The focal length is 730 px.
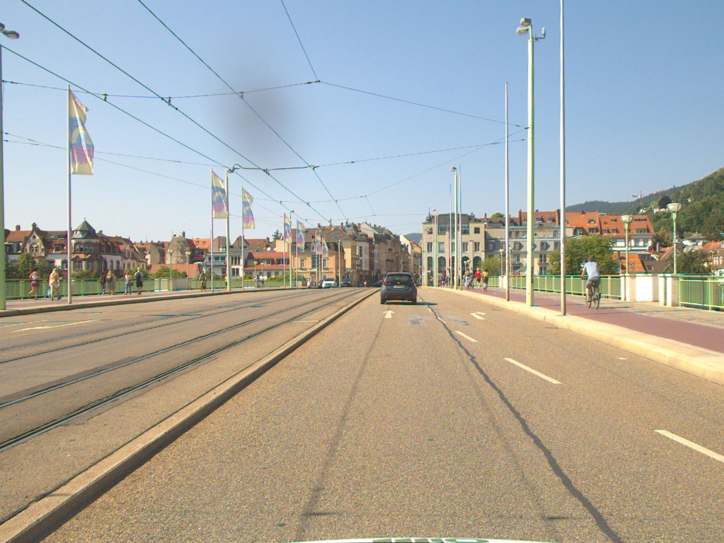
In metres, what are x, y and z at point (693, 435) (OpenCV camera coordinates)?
(3.17, 1.49, 6.88)

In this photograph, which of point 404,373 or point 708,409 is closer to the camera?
point 708,409

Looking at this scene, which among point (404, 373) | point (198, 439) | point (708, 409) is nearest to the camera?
point (198, 439)

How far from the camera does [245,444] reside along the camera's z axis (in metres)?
6.58

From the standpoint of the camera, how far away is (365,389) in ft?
31.1

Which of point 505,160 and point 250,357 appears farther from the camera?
point 505,160

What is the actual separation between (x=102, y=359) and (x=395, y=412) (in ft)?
21.0

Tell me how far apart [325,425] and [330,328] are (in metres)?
12.0

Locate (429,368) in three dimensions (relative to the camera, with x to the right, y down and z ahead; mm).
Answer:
(1069, 1464, 11516)

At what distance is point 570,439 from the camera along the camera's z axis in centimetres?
673

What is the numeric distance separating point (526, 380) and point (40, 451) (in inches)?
263

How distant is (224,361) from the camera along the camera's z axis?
1184 centimetres

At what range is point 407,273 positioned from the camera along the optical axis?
34.3 meters

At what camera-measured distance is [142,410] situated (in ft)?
25.3

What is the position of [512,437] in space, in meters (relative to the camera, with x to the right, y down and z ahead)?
(1.41, 1.48, 6.80)

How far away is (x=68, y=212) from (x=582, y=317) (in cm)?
2528

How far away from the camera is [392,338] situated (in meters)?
16.7

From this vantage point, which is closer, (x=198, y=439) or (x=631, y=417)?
(x=198, y=439)

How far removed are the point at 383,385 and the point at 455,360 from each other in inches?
121

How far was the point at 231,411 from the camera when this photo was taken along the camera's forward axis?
8050 mm

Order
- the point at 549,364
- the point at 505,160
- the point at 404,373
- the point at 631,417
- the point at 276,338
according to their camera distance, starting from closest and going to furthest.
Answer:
the point at 631,417
the point at 404,373
the point at 549,364
the point at 276,338
the point at 505,160

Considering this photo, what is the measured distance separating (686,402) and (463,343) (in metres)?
7.23

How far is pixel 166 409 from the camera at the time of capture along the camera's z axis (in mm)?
7783
